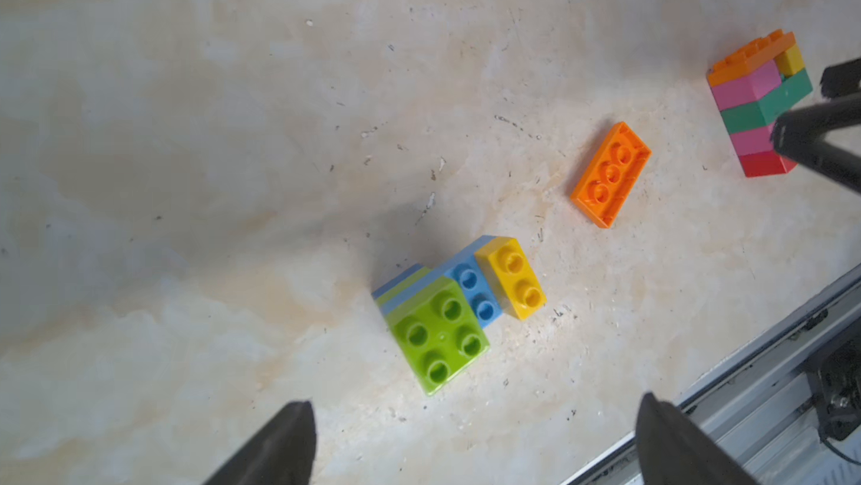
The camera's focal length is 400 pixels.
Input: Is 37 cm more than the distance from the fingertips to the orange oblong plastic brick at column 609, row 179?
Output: yes
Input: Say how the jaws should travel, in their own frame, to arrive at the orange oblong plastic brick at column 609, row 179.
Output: 9.7 cm to the right, 2.9 cm down and 18.3 cm forward
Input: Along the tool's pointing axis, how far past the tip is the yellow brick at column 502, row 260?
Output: roughly 7.4 cm
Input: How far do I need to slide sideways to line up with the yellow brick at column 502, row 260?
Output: 1.5 cm to the right
